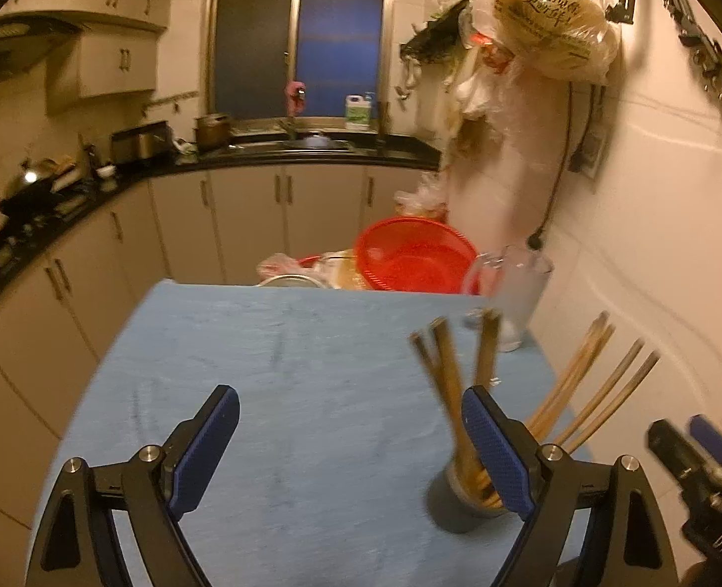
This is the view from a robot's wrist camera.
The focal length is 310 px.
**The cup at column 453, row 506: less than 300 mm from camera?
1. Yes
2. No**
1. Yes

**Depth to the spot at pixel column 529, row 111, please.
1. 727 mm
2. 465 mm**
2. 465 mm

**For the log: distance between the cup at column 453, row 506 and the red basket at column 414, row 257?
1. 790 mm
2. 244 mm
3. 439 mm**
1. 790 mm

